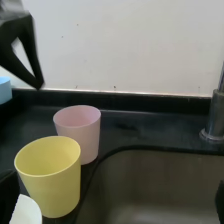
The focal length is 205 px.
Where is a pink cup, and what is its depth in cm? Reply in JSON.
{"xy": [77, 134], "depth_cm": 30.8}
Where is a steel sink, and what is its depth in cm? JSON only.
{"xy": [168, 180], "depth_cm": 34.5}
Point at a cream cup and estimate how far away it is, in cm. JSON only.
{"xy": [31, 214], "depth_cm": 16.9}
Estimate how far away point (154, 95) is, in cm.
49.8
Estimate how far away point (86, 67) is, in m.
0.507
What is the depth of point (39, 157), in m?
0.270
